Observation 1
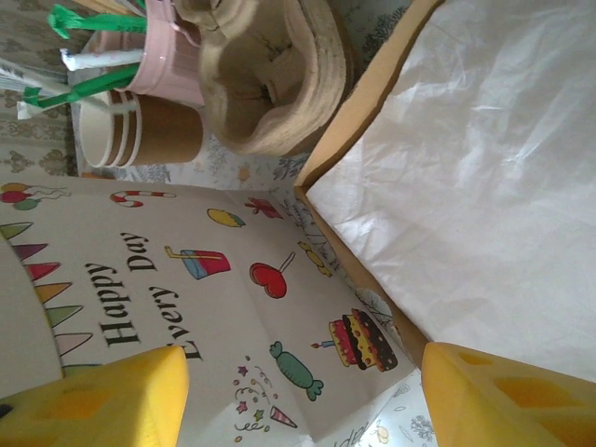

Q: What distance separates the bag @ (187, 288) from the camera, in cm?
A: 20.0 cm
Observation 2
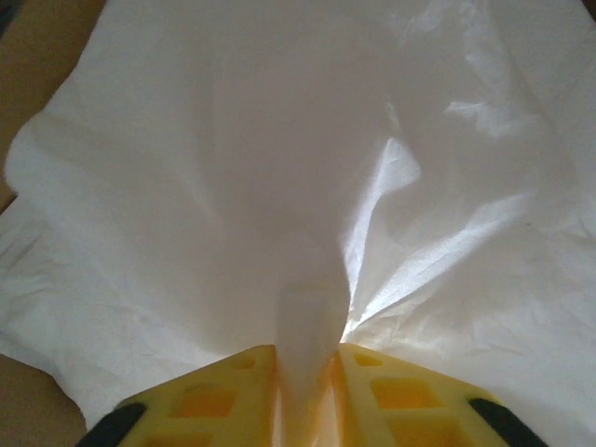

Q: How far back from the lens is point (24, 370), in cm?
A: 12.7 cm
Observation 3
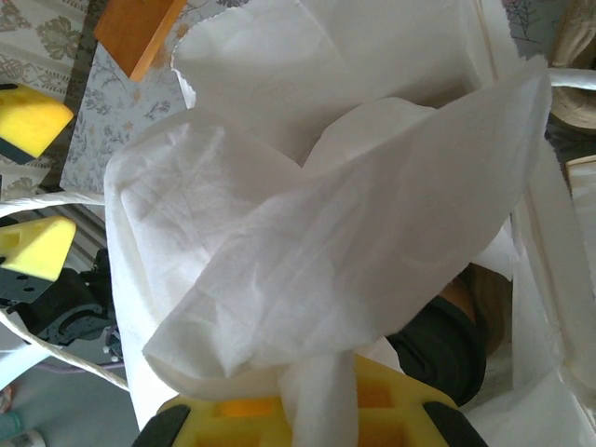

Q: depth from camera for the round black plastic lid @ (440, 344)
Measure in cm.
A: 23.2 cm
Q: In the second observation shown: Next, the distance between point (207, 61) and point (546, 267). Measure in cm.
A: 10.9 cm
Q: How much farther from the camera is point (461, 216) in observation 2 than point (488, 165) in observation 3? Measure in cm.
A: 2.9 cm
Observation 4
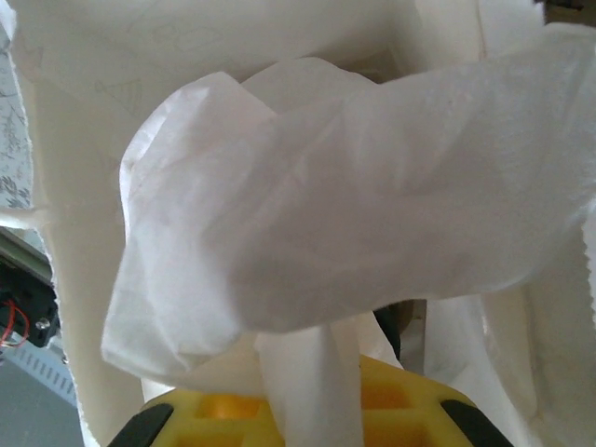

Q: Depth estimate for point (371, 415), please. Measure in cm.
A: 5.9 cm
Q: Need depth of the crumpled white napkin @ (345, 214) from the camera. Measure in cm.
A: 6.1 cm
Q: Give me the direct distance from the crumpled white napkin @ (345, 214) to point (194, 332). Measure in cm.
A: 3.3 cm
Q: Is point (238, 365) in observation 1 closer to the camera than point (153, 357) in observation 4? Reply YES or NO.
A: NO
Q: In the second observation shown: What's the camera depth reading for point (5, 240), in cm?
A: 11.5 cm
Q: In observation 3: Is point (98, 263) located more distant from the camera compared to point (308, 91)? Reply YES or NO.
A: YES
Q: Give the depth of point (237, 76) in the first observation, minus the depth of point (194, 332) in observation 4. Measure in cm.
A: 21.7 cm
